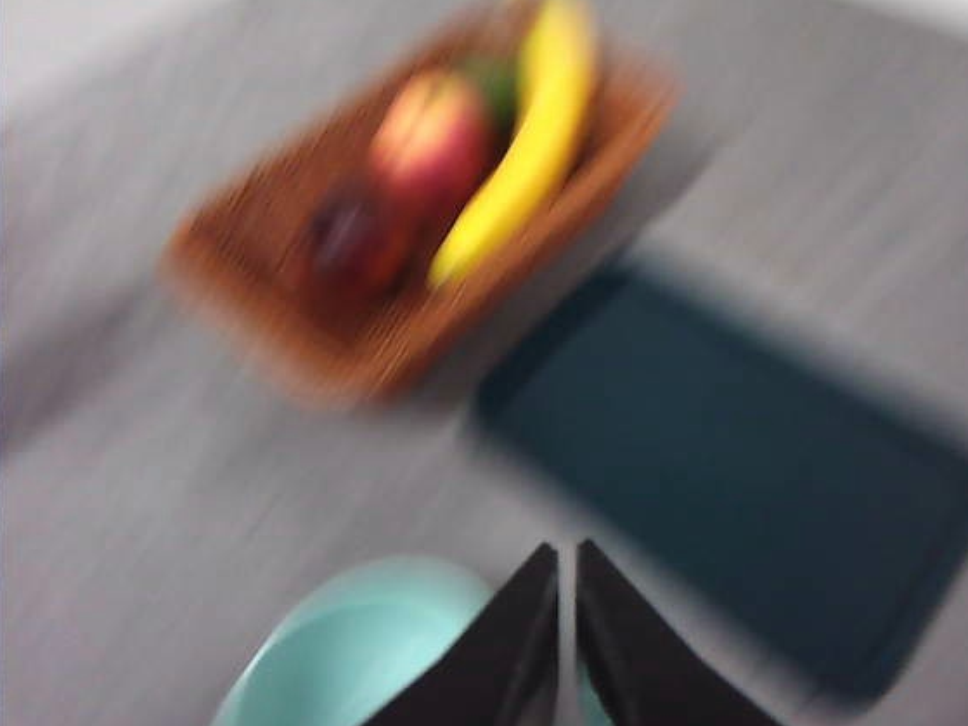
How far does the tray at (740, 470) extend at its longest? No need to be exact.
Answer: approximately 0.27 m
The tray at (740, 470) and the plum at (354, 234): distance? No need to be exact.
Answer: approximately 0.26 m
